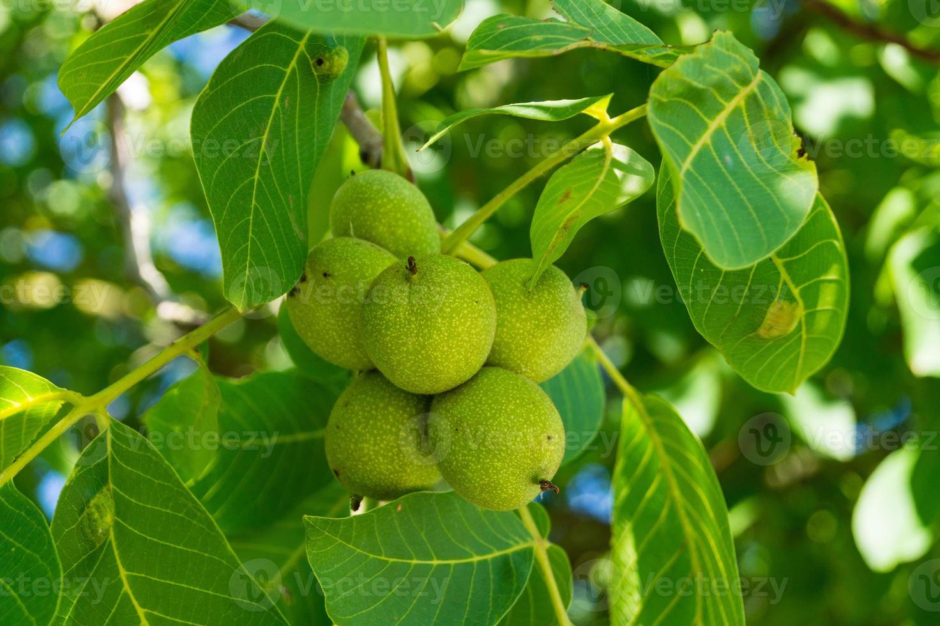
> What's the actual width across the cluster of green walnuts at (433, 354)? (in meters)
0.092 m.
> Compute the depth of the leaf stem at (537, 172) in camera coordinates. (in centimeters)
42.9 cm.
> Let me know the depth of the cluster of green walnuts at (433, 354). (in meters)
0.408 m.
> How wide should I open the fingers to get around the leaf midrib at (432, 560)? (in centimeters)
0.2 cm.
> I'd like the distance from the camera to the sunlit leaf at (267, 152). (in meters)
0.428 m.
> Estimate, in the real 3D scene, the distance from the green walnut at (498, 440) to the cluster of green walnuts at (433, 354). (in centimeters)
3.3 cm.
